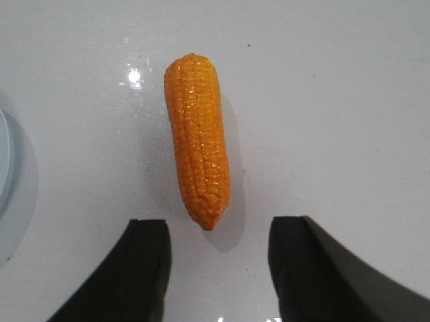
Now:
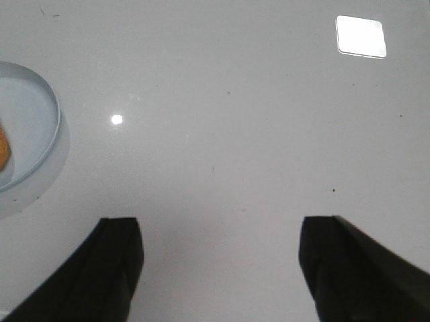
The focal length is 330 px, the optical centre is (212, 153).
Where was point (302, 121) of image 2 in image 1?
[370, 66]
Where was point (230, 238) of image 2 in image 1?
hidden
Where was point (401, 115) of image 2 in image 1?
out of view
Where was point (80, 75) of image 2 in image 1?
[33, 64]
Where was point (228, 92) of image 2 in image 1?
[248, 45]
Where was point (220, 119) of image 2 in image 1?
[242, 90]
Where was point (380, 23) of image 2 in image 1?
out of view
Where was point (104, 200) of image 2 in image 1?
[99, 248]
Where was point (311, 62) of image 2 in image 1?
out of view
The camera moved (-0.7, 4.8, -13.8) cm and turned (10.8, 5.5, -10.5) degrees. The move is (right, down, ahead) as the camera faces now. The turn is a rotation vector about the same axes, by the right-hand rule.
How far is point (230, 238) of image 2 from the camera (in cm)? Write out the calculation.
Same point in image 1: hidden, so can't triangulate
Depth ~ 36.6 cm
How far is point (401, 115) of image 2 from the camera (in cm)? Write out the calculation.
Same point in image 1: out of view, so can't triangulate
Depth ~ 46.5 cm
